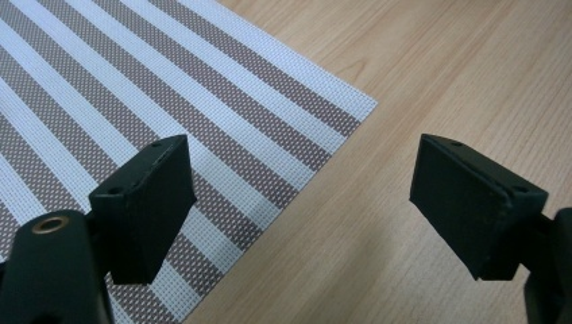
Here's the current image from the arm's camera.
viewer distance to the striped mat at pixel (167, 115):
0.147m
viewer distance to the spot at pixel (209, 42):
0.165m
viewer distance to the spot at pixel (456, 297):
0.109m
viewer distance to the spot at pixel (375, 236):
0.119m
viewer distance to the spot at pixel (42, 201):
0.131m
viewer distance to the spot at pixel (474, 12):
0.166m
